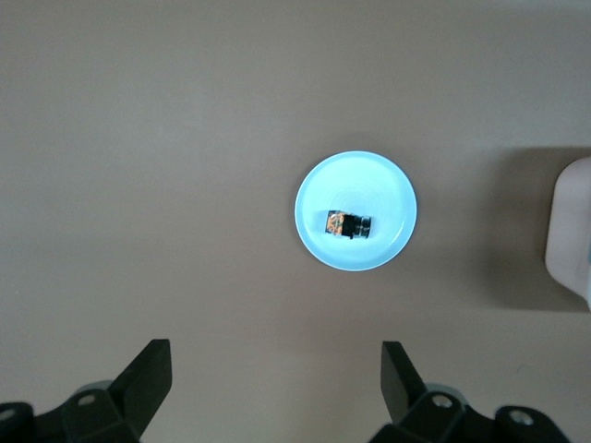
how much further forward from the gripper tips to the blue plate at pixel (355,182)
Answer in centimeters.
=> 40.1cm
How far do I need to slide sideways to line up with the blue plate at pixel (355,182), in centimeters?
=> right: 9.9cm
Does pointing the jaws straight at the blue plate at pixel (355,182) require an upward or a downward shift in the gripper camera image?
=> up
